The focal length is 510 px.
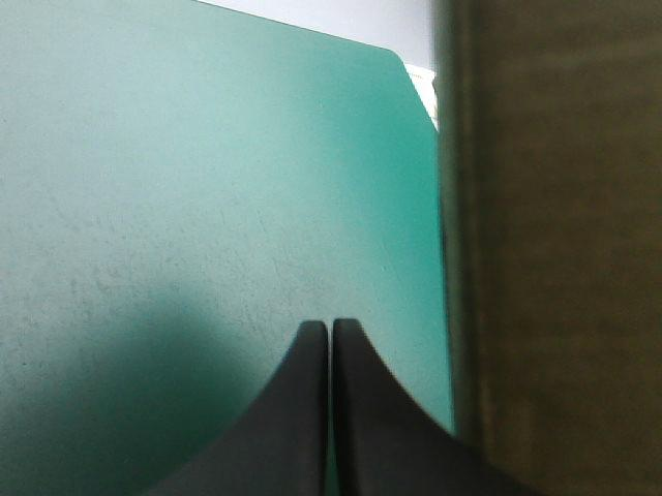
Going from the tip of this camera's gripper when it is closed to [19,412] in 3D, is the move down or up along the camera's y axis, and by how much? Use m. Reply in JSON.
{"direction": "down", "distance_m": 0.086}

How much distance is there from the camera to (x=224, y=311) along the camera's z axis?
17.42 inches

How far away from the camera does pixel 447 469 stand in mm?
62

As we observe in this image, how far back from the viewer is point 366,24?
855mm

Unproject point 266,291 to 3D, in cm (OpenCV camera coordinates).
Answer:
(-5.7, 6.6, 48.0)

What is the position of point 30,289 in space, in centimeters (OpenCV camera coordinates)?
(-20.2, 4.6, 35.3)

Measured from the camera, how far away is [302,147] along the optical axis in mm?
608

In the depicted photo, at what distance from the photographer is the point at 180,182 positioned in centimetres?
47.1

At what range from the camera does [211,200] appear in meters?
0.485

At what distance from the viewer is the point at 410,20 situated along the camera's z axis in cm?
97.9

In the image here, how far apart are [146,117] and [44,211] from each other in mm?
139

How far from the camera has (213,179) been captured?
0.499 meters

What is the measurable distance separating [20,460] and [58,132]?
242 millimetres

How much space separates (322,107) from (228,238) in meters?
0.266

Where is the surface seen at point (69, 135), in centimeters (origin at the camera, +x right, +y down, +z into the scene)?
(-20.9, -7.0, 42.1)

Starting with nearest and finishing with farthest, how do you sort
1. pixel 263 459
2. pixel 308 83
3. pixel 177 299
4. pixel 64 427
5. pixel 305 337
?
pixel 263 459, pixel 305 337, pixel 64 427, pixel 177 299, pixel 308 83

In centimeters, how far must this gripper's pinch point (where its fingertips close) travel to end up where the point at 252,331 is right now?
34.5

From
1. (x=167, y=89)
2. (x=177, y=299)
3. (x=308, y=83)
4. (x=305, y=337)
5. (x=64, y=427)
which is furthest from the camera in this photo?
(x=308, y=83)

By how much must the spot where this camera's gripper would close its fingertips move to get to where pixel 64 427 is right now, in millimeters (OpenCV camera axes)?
(-169, 100, 210)

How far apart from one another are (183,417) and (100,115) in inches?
10.38

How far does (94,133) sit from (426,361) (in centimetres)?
41.4

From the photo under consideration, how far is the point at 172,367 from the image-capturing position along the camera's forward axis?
39.2 centimetres

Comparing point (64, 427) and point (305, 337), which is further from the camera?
point (64, 427)

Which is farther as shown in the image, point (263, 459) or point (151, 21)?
point (151, 21)

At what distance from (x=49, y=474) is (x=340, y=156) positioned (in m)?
0.451

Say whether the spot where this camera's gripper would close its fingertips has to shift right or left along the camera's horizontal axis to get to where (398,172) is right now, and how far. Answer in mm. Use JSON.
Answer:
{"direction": "right", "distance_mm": 100}
